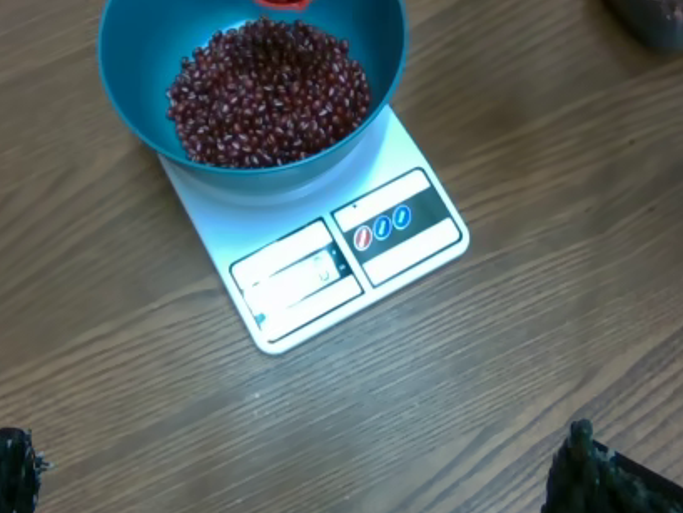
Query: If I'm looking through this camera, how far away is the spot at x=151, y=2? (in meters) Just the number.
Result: 0.317
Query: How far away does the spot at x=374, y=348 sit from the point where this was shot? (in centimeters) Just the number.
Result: 34.6
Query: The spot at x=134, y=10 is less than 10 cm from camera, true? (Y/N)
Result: N
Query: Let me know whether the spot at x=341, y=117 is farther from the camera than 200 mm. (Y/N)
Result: Y
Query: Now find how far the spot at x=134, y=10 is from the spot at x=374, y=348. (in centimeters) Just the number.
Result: 24.8
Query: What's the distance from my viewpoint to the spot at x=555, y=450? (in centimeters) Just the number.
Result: 33.2
